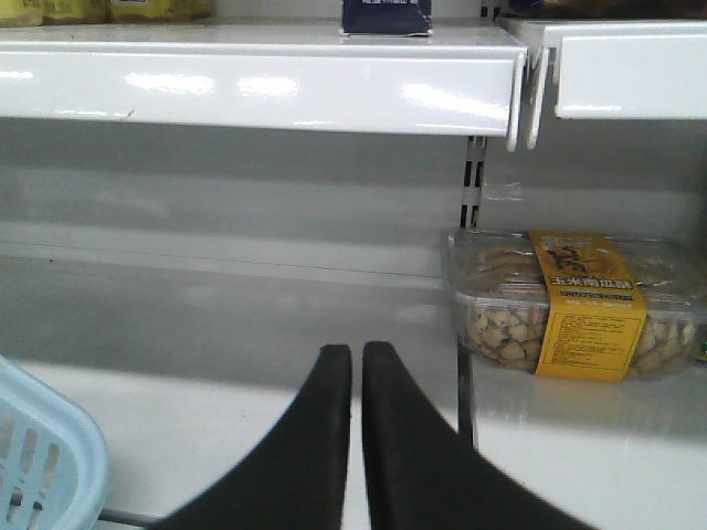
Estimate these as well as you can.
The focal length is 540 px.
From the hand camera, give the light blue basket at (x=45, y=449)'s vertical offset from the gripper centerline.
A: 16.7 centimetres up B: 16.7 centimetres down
B
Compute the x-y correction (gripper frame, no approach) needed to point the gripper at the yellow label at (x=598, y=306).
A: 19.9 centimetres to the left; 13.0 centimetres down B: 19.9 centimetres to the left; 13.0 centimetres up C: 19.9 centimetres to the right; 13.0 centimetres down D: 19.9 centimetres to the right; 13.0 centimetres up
C
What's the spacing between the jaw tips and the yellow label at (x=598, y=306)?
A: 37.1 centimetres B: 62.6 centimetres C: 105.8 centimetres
A
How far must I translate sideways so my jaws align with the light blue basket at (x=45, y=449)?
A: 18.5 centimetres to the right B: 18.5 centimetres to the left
B
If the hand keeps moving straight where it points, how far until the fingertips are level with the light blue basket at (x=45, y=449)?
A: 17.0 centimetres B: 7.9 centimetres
A
